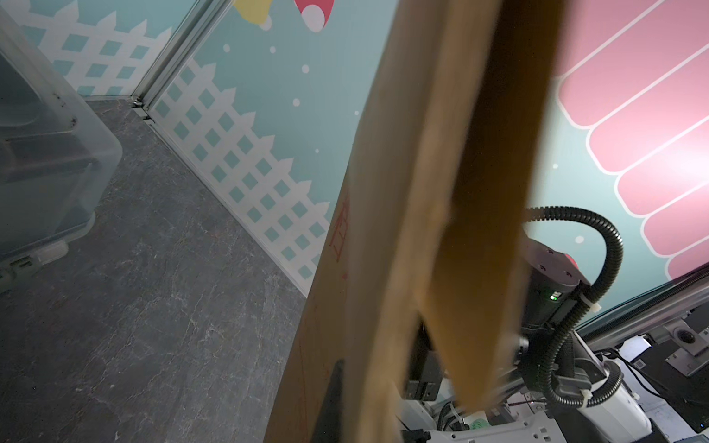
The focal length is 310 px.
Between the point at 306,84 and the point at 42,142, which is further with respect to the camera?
the point at 306,84

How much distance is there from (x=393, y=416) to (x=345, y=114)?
2.023 feet

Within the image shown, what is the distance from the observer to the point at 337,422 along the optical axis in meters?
0.071

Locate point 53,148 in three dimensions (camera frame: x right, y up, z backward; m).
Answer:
(-0.221, 0.050, -0.226)

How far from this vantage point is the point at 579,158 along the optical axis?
23.24 inches

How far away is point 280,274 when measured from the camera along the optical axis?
0.690m

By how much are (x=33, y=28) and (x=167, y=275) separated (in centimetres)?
35.5

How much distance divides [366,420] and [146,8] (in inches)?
26.46

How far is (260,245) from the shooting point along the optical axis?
68.9 centimetres

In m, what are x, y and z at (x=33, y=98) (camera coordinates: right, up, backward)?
(-0.239, 0.086, -0.226)

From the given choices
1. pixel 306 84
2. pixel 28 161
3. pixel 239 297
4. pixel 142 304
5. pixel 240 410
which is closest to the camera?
pixel 28 161

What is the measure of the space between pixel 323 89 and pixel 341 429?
0.632m

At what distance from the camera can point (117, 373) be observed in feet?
1.208

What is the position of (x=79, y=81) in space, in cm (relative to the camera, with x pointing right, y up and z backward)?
(-47.6, 22.7, -52.4)

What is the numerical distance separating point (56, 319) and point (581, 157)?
2.721 ft

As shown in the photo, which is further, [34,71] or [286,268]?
[286,268]

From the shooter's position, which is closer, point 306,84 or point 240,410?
point 240,410

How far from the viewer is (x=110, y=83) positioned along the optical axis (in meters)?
0.582

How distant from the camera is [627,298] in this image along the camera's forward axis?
678 mm

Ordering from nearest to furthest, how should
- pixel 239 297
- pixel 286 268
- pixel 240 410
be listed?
1. pixel 240 410
2. pixel 239 297
3. pixel 286 268

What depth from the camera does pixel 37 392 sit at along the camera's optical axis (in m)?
0.311

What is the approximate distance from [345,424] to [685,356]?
0.901 meters

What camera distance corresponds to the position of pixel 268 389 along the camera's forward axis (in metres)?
0.513
